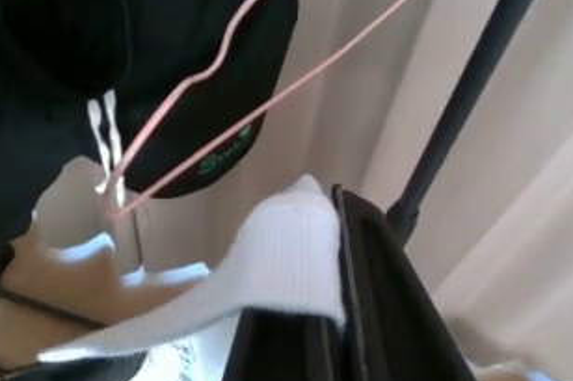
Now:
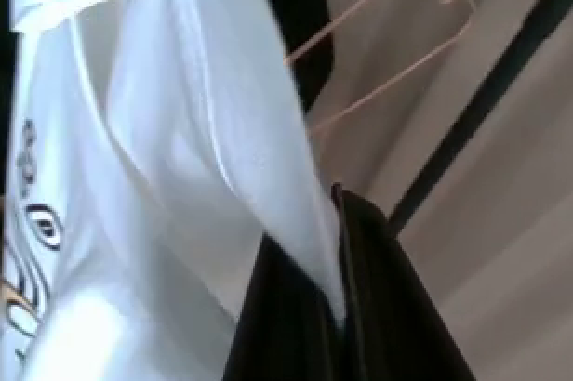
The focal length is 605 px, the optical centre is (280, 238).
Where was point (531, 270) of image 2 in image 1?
[566, 198]
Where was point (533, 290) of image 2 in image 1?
[571, 220]
